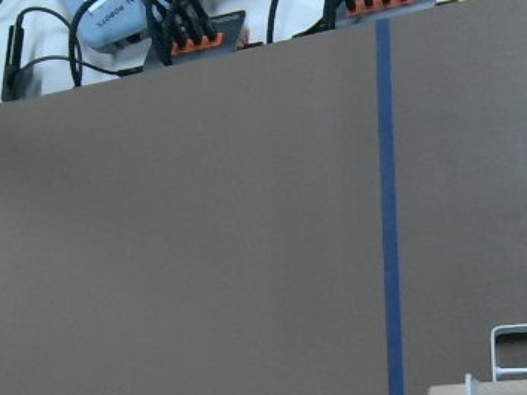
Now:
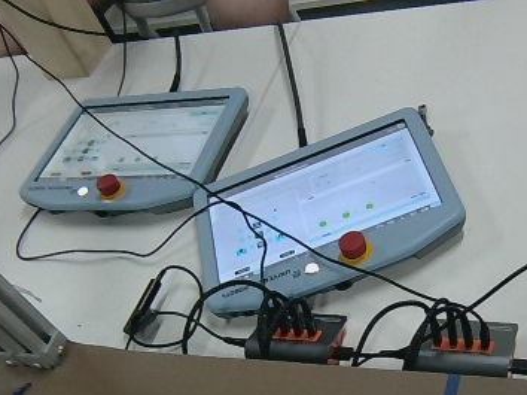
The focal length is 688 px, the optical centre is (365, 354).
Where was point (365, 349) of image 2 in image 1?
[276, 39]
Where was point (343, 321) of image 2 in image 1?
[241, 17]
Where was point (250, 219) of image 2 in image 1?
out of view
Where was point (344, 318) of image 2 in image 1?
[242, 13]
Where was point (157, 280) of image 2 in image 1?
[17, 27]
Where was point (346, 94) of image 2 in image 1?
out of view
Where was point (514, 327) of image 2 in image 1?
out of view
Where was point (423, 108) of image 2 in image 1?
out of view
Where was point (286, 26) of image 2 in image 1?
out of view
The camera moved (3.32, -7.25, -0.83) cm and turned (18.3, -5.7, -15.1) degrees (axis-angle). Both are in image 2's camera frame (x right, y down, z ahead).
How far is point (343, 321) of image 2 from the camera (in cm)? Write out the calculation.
Same point in image 1: (241, 17)
Lens distortion: small
Corrected for the turn = (241, 17) rotated by (-18.3, 5.7, 15.1) degrees = (374, 250)
Parallax in y = 250 - 321 = -71 px
Pixels from centre = 250 - 354 = -104 px
Depth = (focal length · move down - pixels from centre · move ahead) / parallax = (688 · (-7.25) - (-104) · (-0.83)) / (-71) = (-4988 - 86.32) / (-71) = -5074.32 / (-71) = 71.5 cm
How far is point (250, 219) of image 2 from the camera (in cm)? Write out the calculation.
Same point in image 1: out of view, so can't triangulate
Depth ≈ 81.1 cm
